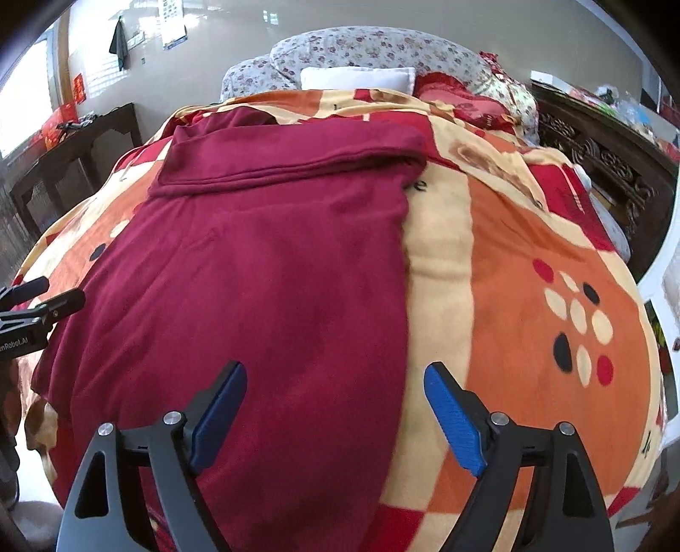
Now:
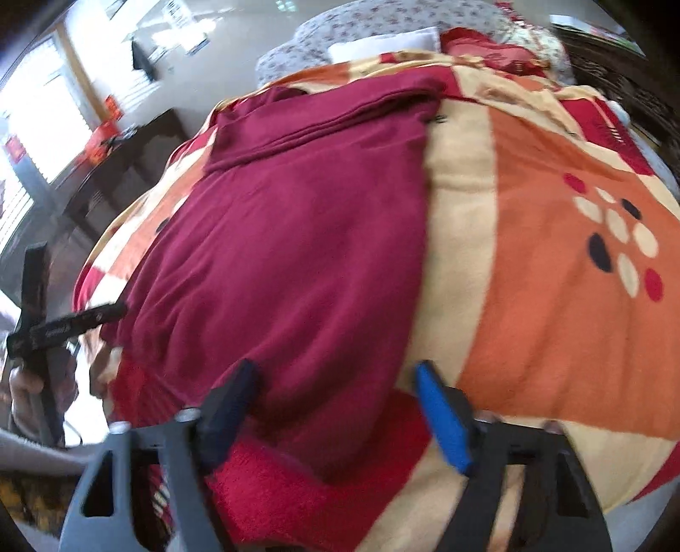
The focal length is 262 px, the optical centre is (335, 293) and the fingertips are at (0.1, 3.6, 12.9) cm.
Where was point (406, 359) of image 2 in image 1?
[390, 473]
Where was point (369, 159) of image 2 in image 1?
[344, 229]
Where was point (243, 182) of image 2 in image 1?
[193, 222]
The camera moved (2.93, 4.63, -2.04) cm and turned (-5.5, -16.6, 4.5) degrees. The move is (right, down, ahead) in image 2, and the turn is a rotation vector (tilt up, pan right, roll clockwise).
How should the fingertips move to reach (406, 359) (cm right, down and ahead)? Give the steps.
Match in image 1: (390, 473)
Lens distortion: too large to triangulate
Depth by eye ≈ 12.6 cm
Right of the camera ≈ 3.6 cm
Down from the camera ≈ 3.3 cm
Offset = (right, down, depth) - fingertips = (3.6, 3.3, 12.6) - (0.1, 3.6, 12.9) = (3.5, -0.3, -0.3) cm
If I closed now, would that point be between the fingertips? maybe
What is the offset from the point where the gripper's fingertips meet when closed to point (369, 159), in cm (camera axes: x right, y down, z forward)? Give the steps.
Match in image 1: (344, 229)
Lens distortion: too large to triangulate
Depth by eye ≈ 20.7 cm
Right of the camera ≈ 3.1 cm
Down from the camera ≈ -11.7 cm
Offset = (right, down, depth) - fingertips = (3.1, -11.7, 20.7) - (0.1, 3.6, 12.9) = (3.0, -15.3, 7.8) cm
If I closed now, would that point be between the fingertips? no
